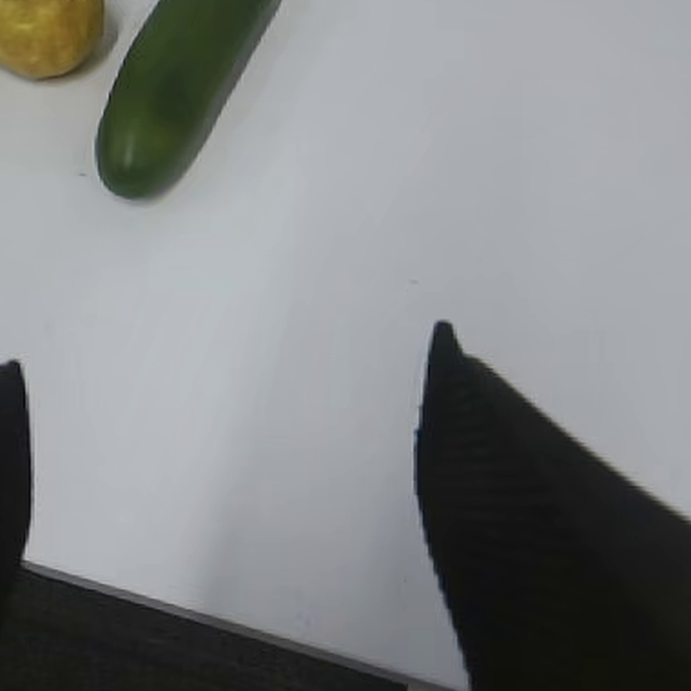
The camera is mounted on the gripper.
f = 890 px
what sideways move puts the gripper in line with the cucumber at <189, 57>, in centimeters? 1.2 centimeters left
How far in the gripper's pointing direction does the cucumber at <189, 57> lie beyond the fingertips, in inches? 12.0 inches
